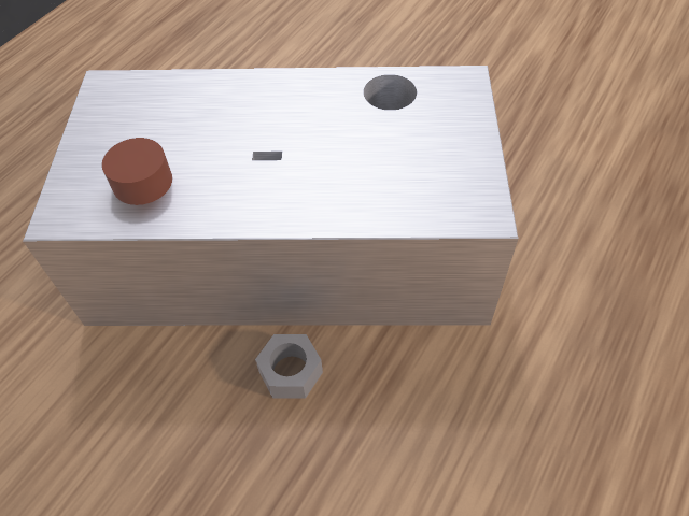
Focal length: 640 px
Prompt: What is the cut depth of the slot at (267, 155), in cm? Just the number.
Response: 0.6

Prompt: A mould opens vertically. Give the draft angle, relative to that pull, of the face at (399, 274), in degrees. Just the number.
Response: 0

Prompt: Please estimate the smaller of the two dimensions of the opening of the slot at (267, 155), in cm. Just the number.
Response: 0.6

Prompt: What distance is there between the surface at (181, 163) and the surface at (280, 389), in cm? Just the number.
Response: 10.8

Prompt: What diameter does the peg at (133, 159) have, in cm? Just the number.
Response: 2.6

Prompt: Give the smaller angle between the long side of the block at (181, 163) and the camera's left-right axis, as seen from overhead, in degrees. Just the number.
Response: 1

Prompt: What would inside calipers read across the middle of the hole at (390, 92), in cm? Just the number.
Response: 2.5

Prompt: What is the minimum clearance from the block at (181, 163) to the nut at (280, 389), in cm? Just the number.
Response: 1.2

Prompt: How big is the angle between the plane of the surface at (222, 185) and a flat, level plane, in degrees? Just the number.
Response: 0

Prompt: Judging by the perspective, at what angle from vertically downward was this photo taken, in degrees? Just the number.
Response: 35

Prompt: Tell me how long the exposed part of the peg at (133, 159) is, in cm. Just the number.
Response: 1.4

